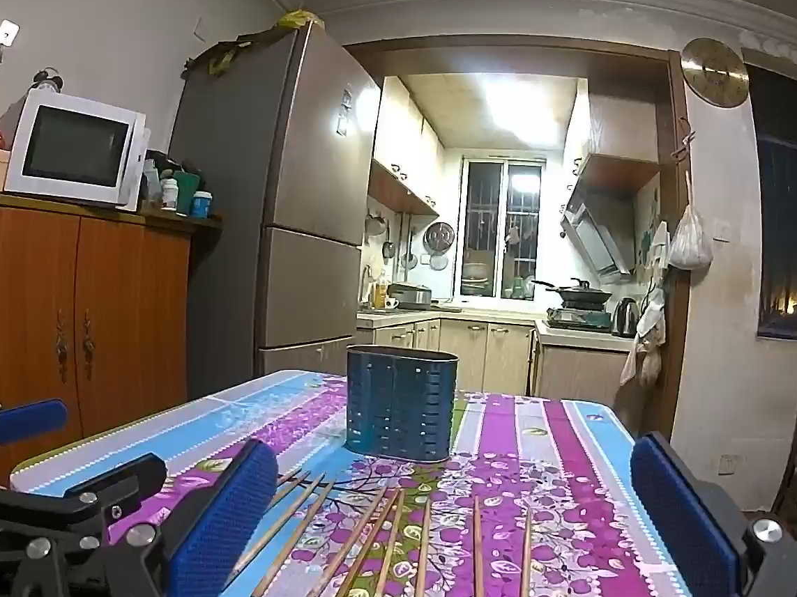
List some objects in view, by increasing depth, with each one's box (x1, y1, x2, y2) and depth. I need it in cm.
- dark blue utensil holder: [346, 346, 458, 463], 53.7 cm
- gray refrigerator: [169, 24, 379, 398], 108.2 cm
- gold round plate: [682, 38, 749, 108], 140.8 cm
- white plastic bag: [668, 174, 713, 270], 145.2 cm
- range hood: [563, 189, 637, 280], 240.1 cm
- black frying pan: [533, 279, 610, 311], 246.2 cm

